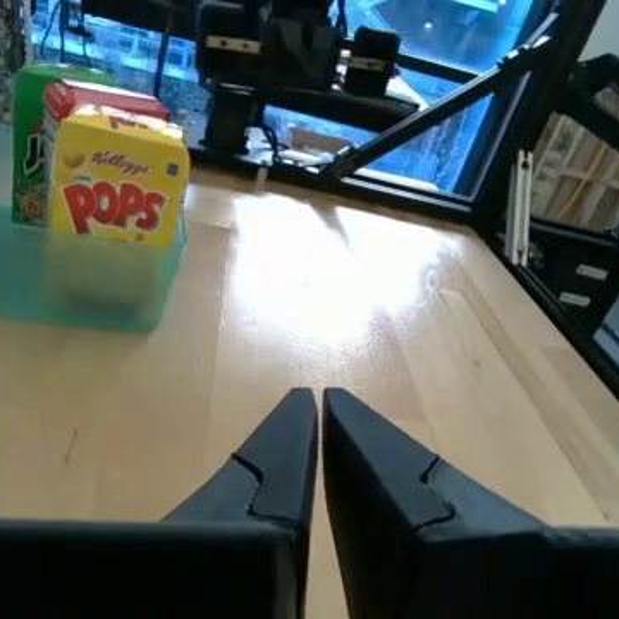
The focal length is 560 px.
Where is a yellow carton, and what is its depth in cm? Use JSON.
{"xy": [117, 152], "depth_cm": 31.8}
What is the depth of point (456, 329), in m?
0.48
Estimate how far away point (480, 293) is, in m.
0.57
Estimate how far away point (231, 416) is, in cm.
31.9
